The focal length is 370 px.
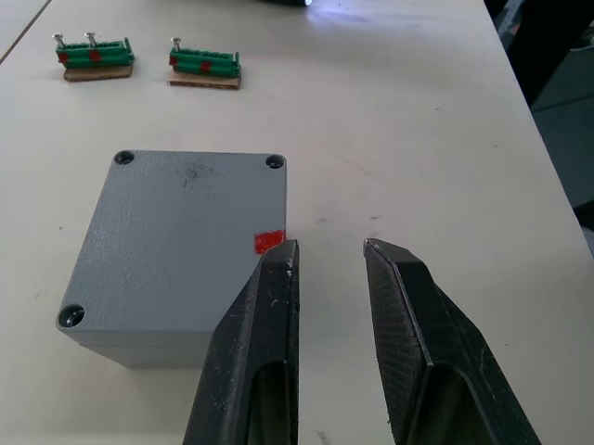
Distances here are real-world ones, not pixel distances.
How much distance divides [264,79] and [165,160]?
0.142 meters

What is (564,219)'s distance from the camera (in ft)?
0.703

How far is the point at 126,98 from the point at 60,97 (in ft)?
0.141

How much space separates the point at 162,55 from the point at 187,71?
1.33 inches

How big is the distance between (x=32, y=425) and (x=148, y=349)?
0.209 feet

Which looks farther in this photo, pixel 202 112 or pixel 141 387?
pixel 202 112

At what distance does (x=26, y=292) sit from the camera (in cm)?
16.7

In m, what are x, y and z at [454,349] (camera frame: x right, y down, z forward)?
(0.026, 0.022, 0.060)

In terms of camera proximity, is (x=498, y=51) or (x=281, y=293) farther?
(x=498, y=51)

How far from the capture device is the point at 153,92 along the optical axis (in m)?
0.247

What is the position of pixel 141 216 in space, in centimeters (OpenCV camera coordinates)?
(-5.6, -0.2, 13.2)

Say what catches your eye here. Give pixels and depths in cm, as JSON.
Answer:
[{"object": "flat grey lid", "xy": [177, 232], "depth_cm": 12.9}]

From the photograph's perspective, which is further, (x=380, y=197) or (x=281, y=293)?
(x=380, y=197)

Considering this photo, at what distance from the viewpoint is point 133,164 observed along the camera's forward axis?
5.71 inches

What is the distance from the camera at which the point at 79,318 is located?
0.114 meters

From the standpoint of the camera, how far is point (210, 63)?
0.248 metres

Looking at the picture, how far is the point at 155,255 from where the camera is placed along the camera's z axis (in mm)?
124

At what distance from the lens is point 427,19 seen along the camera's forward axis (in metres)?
0.326
